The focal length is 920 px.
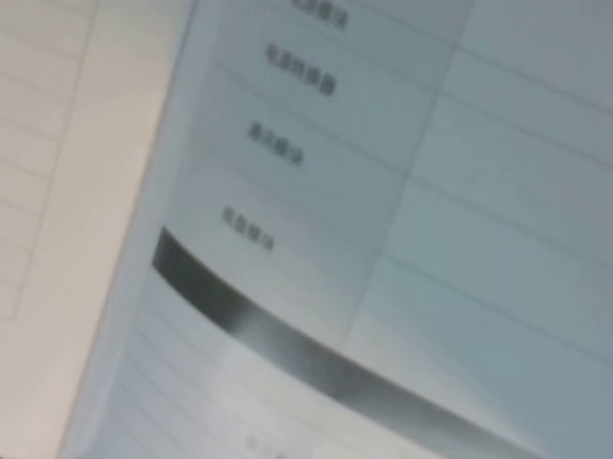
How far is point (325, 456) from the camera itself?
0.468 feet

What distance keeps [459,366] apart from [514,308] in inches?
0.47

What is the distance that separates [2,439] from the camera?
0.639 ft

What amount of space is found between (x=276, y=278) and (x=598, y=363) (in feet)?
0.166

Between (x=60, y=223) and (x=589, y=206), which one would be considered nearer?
(x=589, y=206)

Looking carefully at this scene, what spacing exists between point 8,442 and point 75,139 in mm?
67

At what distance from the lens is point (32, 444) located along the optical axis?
192 millimetres

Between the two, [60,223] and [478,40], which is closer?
[478,40]

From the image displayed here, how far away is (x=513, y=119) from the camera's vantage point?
0.122 m

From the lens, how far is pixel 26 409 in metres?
0.191

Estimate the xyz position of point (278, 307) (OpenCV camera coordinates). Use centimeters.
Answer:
(-0.4, 1.2, 14.4)

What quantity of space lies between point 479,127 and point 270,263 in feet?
0.132

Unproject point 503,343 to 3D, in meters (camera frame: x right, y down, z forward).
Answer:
(0.027, 0.016, 0.126)

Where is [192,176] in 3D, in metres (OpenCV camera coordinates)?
(-0.019, -0.009, 0.155)

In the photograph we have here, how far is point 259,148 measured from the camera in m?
0.145

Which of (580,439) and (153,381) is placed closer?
(580,439)

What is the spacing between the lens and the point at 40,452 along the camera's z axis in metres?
0.192

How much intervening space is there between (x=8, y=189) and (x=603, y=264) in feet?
0.373

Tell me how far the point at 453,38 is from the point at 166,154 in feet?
0.196

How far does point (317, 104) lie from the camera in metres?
0.137

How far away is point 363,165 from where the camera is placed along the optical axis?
134 mm
